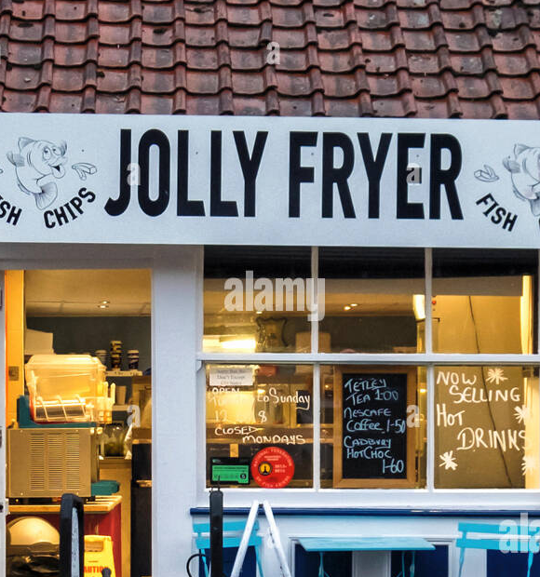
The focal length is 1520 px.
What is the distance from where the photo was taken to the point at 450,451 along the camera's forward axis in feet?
33.5

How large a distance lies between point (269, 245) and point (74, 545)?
278 cm

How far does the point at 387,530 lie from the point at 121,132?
312 cm

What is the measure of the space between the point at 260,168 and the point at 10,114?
162 centimetres

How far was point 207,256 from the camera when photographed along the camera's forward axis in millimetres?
10131

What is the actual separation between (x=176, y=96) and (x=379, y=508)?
3.02 meters

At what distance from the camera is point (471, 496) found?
1013 centimetres

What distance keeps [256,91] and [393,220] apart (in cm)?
128

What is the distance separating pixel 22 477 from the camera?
1137 cm

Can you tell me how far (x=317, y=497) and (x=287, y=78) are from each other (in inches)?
111

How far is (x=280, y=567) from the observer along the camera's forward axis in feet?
28.2

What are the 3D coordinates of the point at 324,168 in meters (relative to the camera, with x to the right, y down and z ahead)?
(0.35, -0.77, 9.87)

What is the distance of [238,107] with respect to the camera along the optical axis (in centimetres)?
1008

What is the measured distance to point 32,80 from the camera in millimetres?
10174

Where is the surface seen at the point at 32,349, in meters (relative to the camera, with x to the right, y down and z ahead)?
(-2.03, 0.52, 12.99)

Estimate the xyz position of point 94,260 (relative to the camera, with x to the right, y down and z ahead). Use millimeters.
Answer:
(-1156, -187, 10047)

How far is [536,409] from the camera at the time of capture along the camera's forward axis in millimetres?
10262

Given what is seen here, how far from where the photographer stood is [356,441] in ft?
33.3
